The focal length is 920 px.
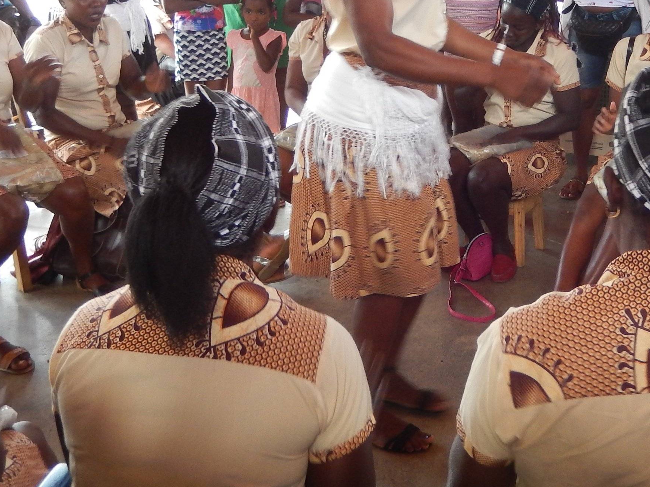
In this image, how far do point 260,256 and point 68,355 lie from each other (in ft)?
1.04

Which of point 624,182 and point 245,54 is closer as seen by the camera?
point 624,182

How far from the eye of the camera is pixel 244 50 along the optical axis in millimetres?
4831

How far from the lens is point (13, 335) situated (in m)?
3.42

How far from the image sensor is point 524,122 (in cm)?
376

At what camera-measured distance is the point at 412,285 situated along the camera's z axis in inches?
93.0

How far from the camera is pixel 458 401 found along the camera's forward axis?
2.92 metres

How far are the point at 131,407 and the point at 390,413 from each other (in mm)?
1480

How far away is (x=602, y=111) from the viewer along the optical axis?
3.35 m

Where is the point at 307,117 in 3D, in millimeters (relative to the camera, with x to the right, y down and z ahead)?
(-41, -321, 2316)

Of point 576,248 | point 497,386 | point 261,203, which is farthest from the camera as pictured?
point 576,248

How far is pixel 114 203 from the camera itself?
3623 millimetres

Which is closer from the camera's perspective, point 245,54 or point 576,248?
point 576,248

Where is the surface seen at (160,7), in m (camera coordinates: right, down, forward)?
(-0.93, -1.35, 5.29)

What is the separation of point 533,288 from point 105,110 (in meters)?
1.82

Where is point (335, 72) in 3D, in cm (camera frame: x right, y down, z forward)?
(3, -42, 224)

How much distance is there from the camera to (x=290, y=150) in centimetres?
374

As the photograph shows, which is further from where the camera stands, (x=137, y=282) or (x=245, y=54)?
(x=245, y=54)

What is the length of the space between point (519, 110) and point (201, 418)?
282cm

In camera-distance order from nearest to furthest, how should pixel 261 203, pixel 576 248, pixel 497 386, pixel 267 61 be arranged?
pixel 497 386
pixel 261 203
pixel 576 248
pixel 267 61

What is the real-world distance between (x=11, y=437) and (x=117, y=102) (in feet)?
6.86

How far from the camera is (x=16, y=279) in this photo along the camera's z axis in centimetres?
384

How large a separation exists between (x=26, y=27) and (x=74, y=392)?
3937 millimetres
